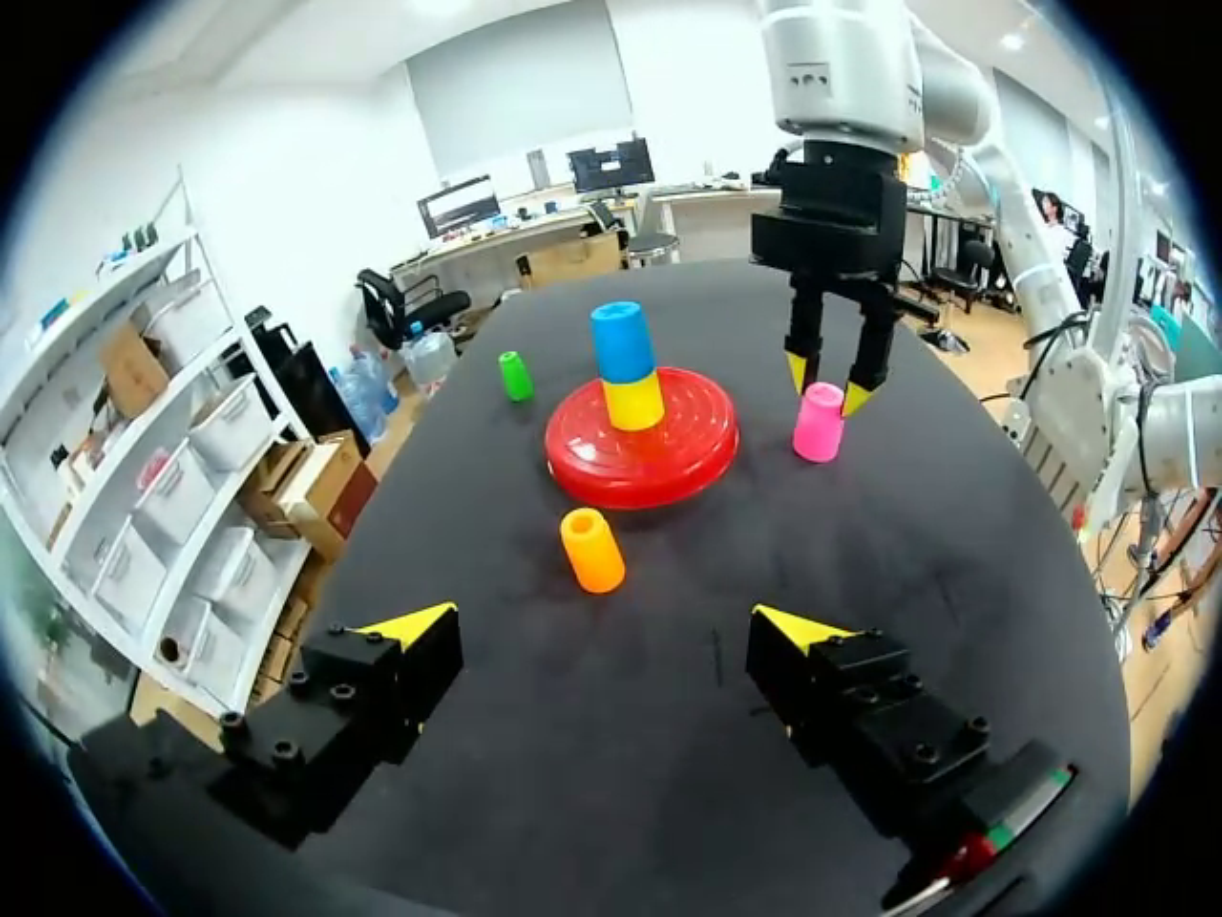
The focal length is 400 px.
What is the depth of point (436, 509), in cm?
36.0
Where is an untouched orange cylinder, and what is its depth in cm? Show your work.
Pixel: (587, 539)
Edge pixels: (569, 560), (615, 541)
Size in pixels = sqrt((615 - 569)**2 + (560 - 541)**2) = 50 px
Actual size ~ 3.0 cm
Distance = focal length * actual size / size in pixels = 400 * 3.0 / 50 = 24.0 cm
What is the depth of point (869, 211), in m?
0.152
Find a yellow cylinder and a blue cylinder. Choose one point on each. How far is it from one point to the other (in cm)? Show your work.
Yellow cylinder: at (634, 405), depth ~ 32.5 cm
Blue cylinder: at (617, 323), depth ~ 28.2 cm
Gap in the image plane ~ 5.7 cm
Depth gap = 32.5 - 28.2 = 4.3 cm
Total distance = sqrt(gap in the image plane**2 + depth gap**2) = sqrt(5.7**2 + 4.3**2) = 7.1 cm
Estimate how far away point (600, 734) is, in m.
0.184
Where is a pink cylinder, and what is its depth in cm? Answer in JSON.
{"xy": [821, 425], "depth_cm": 28.8}
